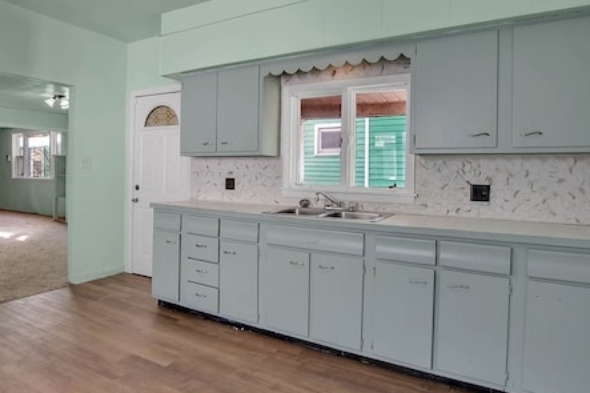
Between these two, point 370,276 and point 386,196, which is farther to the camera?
point 386,196

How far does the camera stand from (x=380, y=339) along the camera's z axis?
8.87 feet

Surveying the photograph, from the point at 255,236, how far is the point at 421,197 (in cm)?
128

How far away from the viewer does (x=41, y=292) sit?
12.9 feet

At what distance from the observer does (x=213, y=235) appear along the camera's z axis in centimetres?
333

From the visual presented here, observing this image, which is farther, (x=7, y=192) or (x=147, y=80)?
(x=7, y=192)

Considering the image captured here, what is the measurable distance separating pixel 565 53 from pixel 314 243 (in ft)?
6.10

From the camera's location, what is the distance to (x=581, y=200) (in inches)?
106

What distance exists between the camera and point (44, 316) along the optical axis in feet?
10.9

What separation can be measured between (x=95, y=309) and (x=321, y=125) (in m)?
2.58

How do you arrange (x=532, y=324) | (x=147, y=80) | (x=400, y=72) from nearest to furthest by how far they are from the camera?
(x=532, y=324)
(x=400, y=72)
(x=147, y=80)

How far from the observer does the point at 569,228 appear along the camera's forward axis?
253cm

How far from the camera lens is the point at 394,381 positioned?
2599 mm

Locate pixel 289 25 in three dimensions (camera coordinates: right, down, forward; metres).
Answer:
(-0.05, -1.34, 3.13)

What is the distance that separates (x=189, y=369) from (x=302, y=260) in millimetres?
1028

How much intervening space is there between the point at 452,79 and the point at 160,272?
9.27 feet

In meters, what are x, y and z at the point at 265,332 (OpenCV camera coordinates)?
(-0.24, 1.05, 3.21)

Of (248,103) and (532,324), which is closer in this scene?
(532,324)

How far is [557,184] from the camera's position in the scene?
2.73 metres

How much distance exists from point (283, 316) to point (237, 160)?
5.29ft

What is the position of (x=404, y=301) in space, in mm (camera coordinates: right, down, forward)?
(661, 643, 2623)

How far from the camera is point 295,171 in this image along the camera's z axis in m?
3.69

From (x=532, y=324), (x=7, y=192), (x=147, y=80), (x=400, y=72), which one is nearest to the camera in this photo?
(x=532, y=324)
